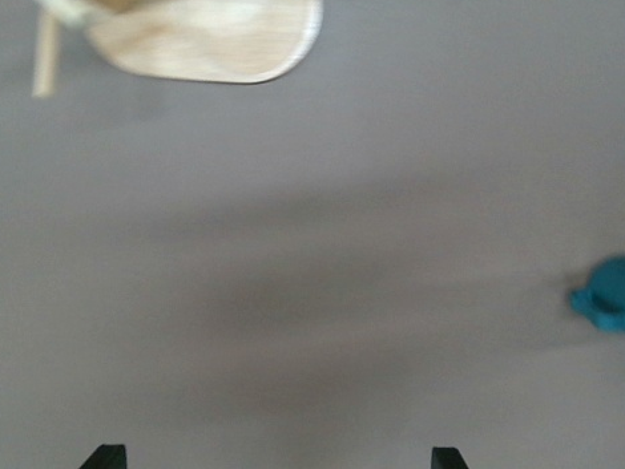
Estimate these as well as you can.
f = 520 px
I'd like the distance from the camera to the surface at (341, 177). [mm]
534mm
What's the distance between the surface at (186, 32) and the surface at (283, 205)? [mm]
187mm
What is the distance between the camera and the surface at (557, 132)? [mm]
532mm
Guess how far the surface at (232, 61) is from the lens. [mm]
497mm
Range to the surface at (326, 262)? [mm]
557mm
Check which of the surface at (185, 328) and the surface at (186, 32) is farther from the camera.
the surface at (185, 328)
